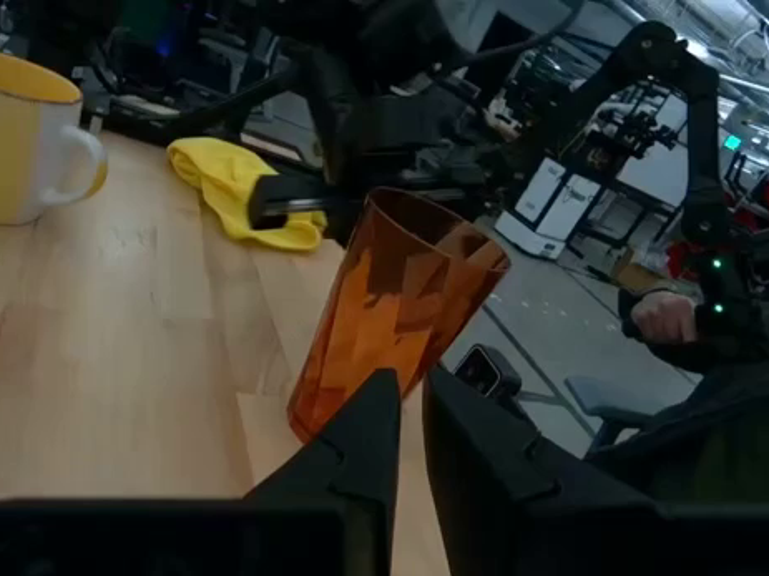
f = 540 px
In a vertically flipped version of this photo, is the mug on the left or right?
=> left
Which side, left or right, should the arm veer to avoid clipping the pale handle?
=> right
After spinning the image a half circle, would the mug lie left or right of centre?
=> right
